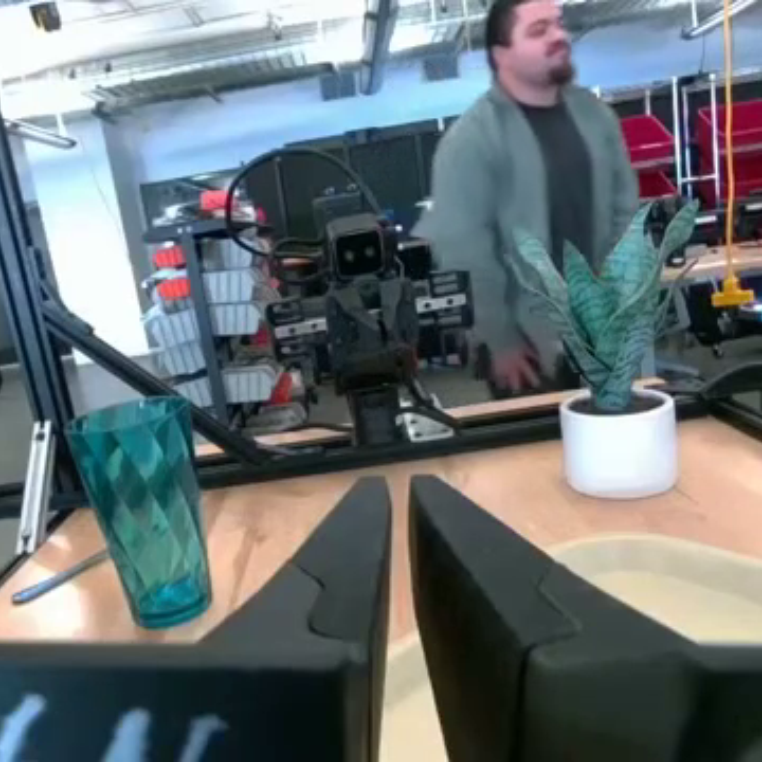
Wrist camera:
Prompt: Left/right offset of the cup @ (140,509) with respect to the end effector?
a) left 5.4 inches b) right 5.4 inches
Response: a)

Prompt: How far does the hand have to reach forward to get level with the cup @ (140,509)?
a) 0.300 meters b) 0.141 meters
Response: a)

